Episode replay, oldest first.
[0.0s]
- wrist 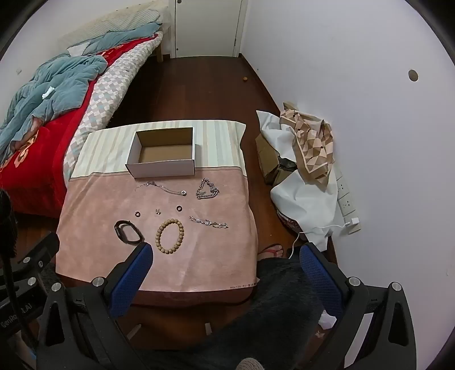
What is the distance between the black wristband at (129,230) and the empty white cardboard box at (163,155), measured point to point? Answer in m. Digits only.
0.240
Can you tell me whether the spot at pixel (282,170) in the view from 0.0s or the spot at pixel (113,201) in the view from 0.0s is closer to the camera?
spot at pixel (113,201) in the view from 0.0s
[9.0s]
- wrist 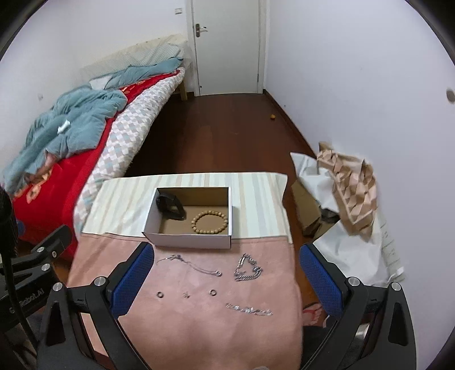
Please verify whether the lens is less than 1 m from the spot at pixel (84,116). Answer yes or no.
yes
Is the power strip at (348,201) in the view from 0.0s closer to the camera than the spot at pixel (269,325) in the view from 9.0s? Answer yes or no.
no
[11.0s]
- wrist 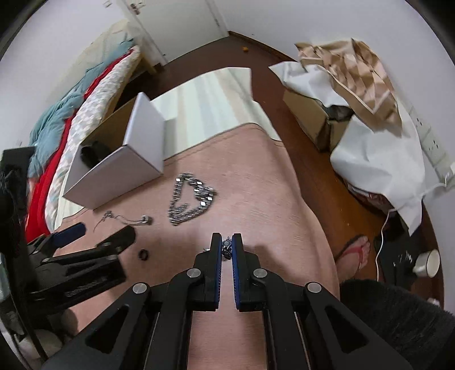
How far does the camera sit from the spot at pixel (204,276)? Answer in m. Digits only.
0.079
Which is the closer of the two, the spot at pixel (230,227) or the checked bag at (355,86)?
spot at pixel (230,227)
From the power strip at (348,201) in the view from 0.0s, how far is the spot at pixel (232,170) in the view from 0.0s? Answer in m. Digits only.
0.596
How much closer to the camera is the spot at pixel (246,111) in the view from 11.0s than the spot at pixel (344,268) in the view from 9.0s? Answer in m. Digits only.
0.319
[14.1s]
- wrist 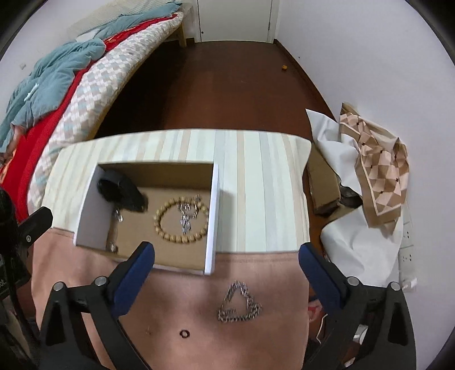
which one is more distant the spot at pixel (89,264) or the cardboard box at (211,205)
spot at pixel (89,264)
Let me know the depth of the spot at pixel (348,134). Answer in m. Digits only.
0.565
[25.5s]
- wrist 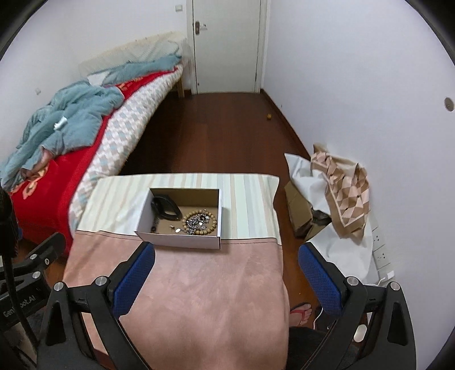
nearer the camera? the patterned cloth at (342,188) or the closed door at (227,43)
patterned cloth
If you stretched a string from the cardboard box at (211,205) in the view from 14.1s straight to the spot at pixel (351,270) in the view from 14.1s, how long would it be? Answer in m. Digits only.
0.568
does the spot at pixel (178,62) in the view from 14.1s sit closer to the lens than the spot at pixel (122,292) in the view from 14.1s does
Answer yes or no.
no
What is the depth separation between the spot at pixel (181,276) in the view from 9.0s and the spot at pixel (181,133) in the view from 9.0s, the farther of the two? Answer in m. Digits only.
1.149
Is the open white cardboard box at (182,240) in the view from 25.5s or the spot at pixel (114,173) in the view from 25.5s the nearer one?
open white cardboard box at (182,240) in the view from 25.5s
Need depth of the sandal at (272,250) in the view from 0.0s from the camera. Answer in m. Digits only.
0.810
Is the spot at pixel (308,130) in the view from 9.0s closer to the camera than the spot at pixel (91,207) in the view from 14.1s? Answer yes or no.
no
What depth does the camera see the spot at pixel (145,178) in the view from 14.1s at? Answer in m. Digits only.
0.231
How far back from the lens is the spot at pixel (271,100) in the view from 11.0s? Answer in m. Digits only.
0.824
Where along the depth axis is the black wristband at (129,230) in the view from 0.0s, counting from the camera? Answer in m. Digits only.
0.384
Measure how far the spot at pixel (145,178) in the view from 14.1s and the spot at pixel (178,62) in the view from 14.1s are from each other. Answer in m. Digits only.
1.599
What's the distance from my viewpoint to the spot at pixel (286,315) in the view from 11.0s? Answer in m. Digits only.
0.051
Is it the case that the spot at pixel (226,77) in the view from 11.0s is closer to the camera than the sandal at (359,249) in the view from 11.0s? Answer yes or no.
yes
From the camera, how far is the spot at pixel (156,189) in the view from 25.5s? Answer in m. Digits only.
0.403
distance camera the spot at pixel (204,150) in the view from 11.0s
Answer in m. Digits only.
0.210
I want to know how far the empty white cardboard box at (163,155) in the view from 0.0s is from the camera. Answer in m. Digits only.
0.493
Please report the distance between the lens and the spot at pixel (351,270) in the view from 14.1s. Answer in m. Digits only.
0.438
